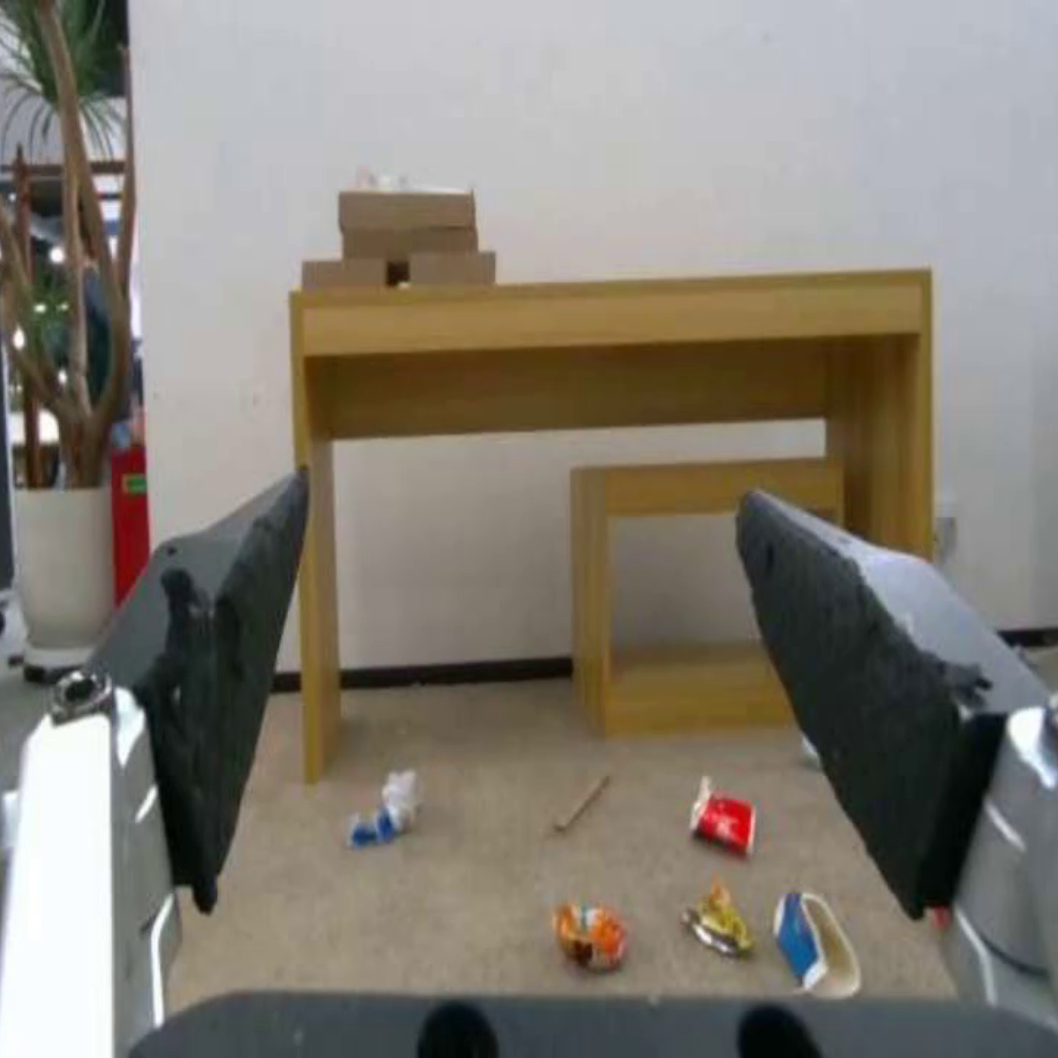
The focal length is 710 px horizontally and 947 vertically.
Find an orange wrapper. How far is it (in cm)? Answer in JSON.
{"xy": [589, 936], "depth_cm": 89.7}
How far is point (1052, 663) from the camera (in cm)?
196.3
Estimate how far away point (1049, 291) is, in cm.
213.0
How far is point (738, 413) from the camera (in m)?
1.829
